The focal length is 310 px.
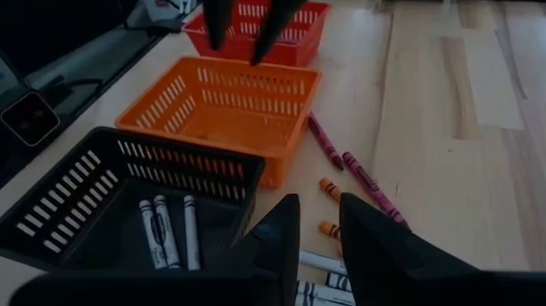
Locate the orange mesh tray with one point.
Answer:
(219,100)

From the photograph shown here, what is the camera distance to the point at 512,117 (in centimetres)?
29.8

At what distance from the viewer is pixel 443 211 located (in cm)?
23.8

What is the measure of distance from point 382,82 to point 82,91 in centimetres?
36.0

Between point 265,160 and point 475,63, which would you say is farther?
point 475,63

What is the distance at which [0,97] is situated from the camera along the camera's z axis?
309mm

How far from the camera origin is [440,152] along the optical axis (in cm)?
27.9

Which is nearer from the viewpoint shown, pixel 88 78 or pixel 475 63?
pixel 475 63

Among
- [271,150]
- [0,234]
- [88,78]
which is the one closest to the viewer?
[0,234]

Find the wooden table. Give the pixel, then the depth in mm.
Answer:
(479, 124), 297 mm

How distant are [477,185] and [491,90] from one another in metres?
0.14

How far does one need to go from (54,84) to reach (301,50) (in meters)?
0.27

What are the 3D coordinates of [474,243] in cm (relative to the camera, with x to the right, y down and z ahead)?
(14.7, 6.6, 21.8)

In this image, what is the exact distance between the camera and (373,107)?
33.0 cm

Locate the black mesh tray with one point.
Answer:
[37,231]

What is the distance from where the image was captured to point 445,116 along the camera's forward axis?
1.013 feet

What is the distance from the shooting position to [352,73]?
0.38 m

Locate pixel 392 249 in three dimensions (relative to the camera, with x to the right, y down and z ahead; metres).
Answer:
(0.025, 0.020, 0.064)

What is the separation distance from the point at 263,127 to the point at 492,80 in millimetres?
265

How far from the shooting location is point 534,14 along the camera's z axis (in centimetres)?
42.9
